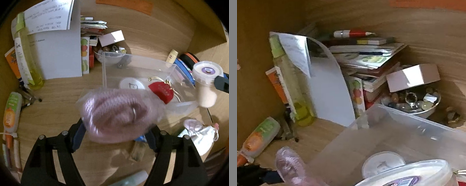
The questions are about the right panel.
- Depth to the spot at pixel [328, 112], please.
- Around 44.1 cm.
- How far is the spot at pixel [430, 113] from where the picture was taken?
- It's roughly 33.1 cm from the lens.
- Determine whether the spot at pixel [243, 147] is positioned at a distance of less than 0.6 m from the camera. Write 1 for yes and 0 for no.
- 1
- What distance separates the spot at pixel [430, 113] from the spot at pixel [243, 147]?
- They're about 41.0 cm apart.
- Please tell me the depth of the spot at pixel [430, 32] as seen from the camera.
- The spot at pixel [430, 32] sits about 33.7 cm away.
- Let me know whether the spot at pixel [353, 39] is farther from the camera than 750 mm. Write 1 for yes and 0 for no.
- 0
